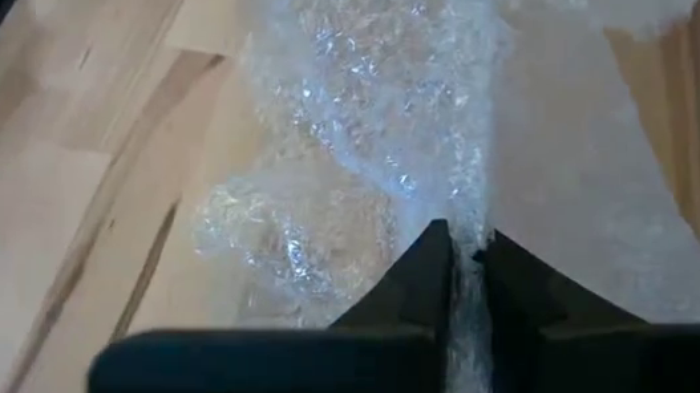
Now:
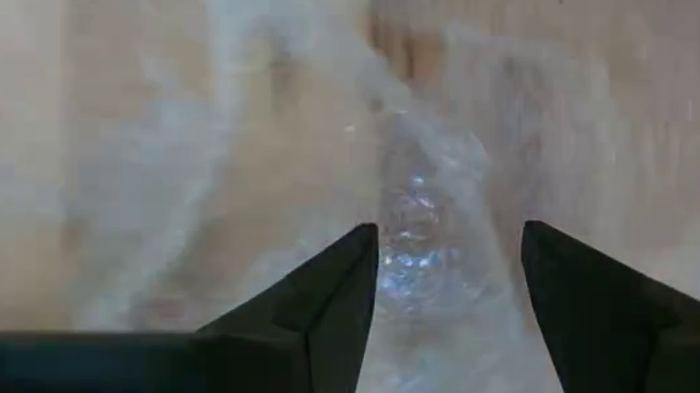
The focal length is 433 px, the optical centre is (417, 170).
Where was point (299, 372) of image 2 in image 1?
on the gripper
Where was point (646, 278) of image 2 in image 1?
on the gripper
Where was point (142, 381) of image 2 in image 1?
on the gripper
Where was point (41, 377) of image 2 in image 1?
on the gripper
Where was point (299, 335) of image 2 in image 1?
on the gripper
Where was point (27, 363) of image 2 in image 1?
on the gripper
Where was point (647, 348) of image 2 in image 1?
on the gripper
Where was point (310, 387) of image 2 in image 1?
on the gripper
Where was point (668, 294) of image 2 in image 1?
on the gripper
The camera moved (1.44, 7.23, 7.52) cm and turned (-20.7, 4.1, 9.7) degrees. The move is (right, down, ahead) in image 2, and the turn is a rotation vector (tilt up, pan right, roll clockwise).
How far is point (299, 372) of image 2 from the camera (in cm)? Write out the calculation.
Same point in image 1: it moves with the camera, so can't triangulate
Depth by eye ≈ 5.0 cm
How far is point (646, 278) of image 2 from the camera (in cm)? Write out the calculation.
Same point in image 1: it moves with the camera, so can't triangulate
Depth by eye ≈ 7.5 cm
